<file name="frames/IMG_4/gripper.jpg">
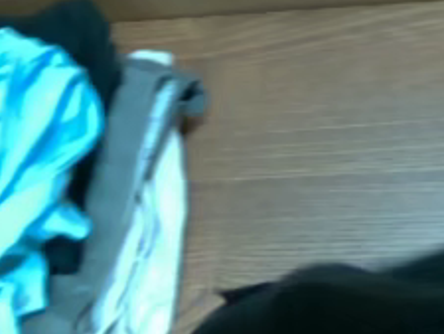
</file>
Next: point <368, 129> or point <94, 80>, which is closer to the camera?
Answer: point <94, 80>
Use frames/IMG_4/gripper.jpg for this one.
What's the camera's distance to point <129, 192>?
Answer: 0.467 m
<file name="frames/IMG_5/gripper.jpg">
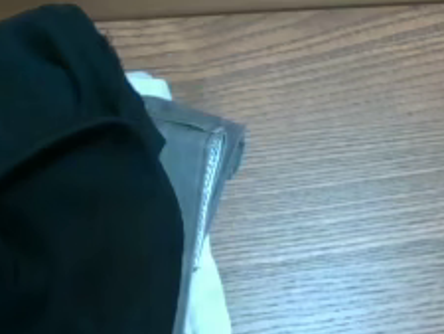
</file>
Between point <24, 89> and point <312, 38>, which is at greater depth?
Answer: point <312, 38>
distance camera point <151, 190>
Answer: 0.212 m
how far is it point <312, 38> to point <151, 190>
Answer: 0.248 m
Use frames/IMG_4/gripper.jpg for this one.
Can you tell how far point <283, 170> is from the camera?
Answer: 0.541 m
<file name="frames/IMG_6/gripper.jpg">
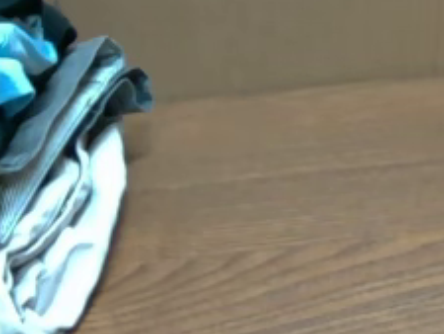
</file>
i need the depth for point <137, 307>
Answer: 0.375 m
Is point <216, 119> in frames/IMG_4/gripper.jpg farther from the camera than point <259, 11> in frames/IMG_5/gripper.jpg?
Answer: yes
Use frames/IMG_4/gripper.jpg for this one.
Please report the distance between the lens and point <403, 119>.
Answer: 0.537 m
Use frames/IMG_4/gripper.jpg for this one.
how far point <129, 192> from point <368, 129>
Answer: 0.210 m
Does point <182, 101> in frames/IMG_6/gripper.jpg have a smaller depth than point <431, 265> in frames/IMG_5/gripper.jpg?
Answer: no
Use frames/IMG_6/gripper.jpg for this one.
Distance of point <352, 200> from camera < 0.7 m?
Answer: yes
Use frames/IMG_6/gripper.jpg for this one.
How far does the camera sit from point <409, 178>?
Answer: 0.467 m
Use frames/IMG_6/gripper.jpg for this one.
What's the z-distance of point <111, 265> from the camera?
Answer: 0.411 m
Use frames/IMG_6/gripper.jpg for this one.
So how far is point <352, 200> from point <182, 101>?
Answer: 0.235 m
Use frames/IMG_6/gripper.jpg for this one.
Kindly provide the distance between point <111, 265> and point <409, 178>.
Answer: 0.222 m
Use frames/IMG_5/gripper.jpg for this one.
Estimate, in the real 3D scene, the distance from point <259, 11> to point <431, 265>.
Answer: 0.199 m
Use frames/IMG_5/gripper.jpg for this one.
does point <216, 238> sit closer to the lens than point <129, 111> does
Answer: no
